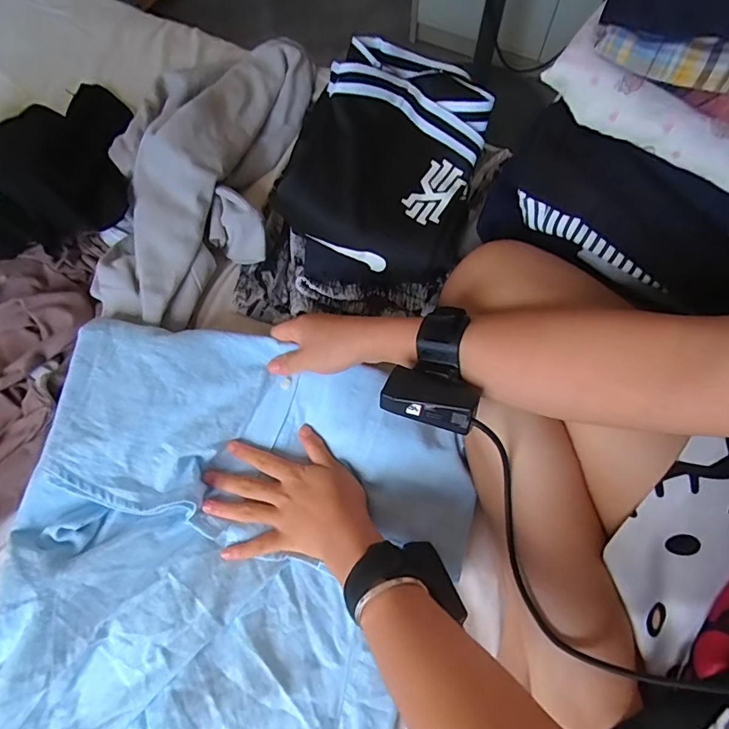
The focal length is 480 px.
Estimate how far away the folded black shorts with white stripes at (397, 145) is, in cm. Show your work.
Edges: (407, 49), (347, 283)
Physical size ~ 23.1 cm
Apparent size = sqrt((407 - 347)**2 + (283 - 49)**2) = 242 px
Depth = focal length * physical size / apparent size = 480 * 23.1 / 242 = 45.8 cm
